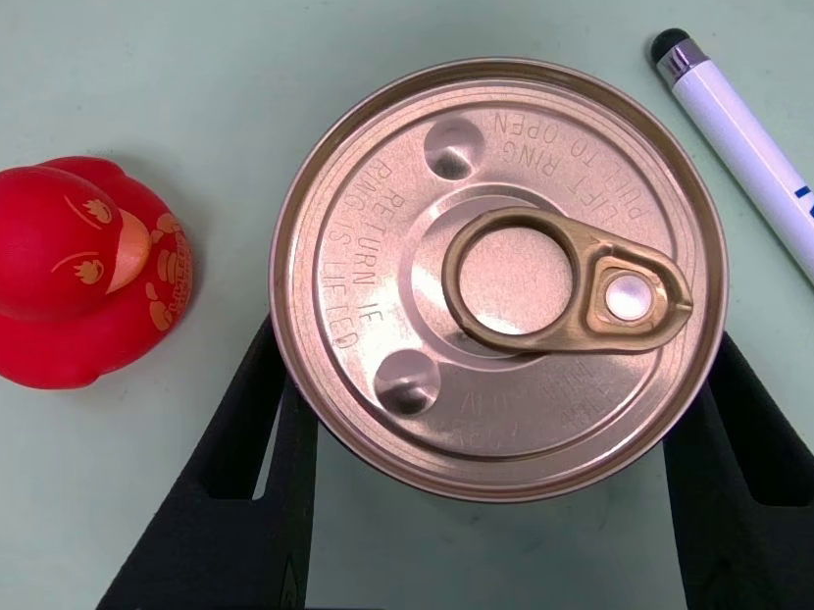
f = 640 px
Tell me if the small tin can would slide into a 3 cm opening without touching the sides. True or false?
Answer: False.
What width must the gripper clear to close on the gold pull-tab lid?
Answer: It measures about 2.0 cm.
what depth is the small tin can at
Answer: Depth: 9.4 cm.
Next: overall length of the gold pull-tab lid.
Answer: Approximately 3.5 cm.
